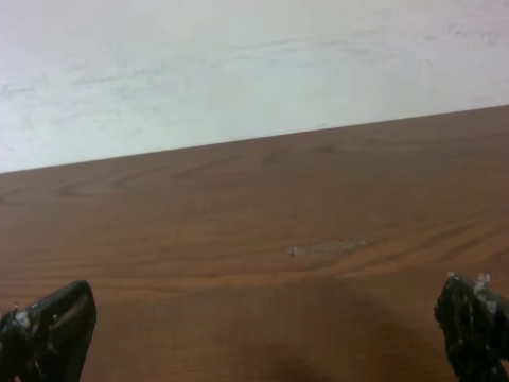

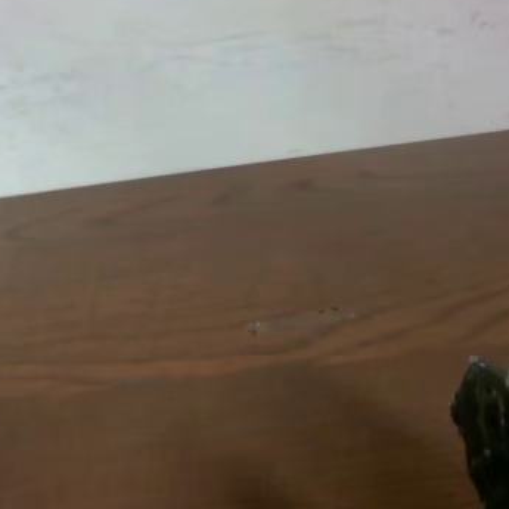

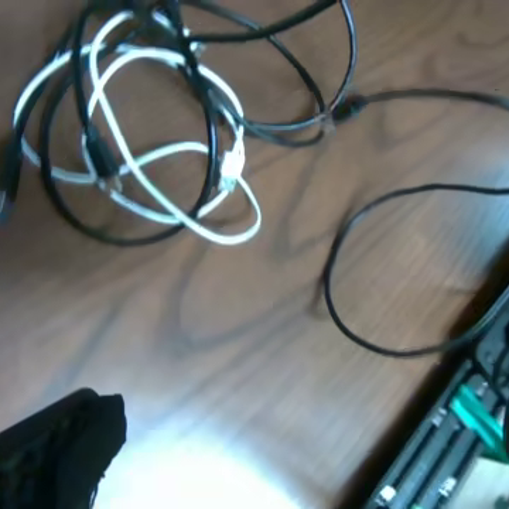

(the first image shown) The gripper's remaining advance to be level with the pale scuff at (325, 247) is 22.7 cm.
